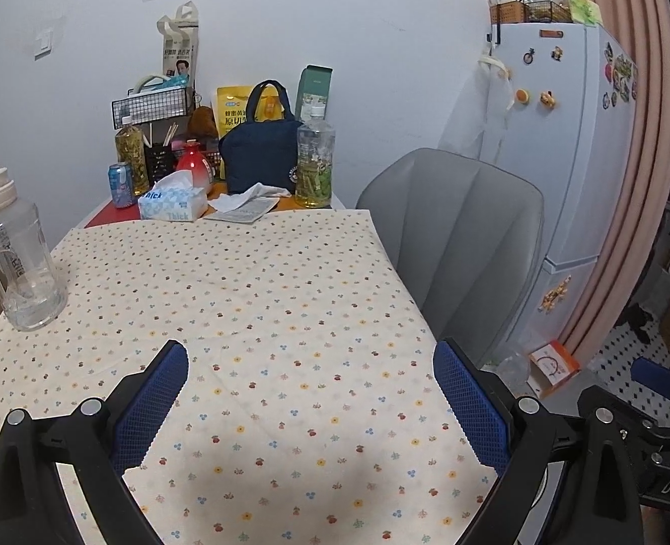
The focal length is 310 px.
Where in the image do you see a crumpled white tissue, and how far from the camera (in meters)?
[254, 195], 0.711 meters

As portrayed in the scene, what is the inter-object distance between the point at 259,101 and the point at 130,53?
0.524m

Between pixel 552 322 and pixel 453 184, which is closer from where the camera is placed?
pixel 453 184

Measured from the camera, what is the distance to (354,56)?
0.887 metres

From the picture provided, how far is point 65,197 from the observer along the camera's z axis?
83.0 cm

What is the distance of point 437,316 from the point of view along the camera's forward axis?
728mm

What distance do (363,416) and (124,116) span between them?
991 mm

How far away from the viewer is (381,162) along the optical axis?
3.723ft

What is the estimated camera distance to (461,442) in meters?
0.253

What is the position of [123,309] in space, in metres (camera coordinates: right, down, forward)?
(-0.295, 0.056, 0.359)

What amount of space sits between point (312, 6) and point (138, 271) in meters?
0.982

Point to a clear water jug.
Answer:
[20, 255]

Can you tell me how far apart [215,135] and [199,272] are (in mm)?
620

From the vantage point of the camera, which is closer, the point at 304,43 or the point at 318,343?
the point at 318,343

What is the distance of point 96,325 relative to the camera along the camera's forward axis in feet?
1.053

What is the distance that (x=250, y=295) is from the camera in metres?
0.417

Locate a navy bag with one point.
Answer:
(258, 149)

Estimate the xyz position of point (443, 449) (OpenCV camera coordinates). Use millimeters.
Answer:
(106, 169, 248)

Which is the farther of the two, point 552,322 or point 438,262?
point 552,322

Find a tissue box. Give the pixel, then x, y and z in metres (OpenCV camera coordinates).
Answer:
(172, 199), at (-0.332, -0.148, 0.563)

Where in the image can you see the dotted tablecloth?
[228,315]

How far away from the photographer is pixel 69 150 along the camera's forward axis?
751mm
